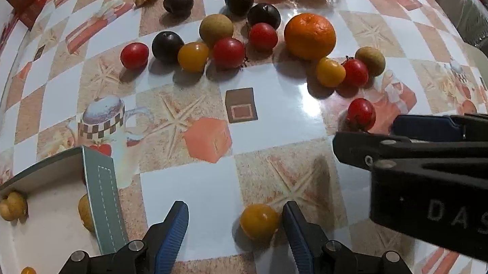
Input: What does the yellow cherry tomato located at [259, 221] measure across?
(A) 8 cm (B) 14 cm (C) 4 cm (D) 2 cm
Output: D
Input: For this photo, is the yellow cherry tomato located at [259, 221] or the counter located at [206, 201] closer to the camera?
(A) the counter (B) the yellow cherry tomato
Output: B
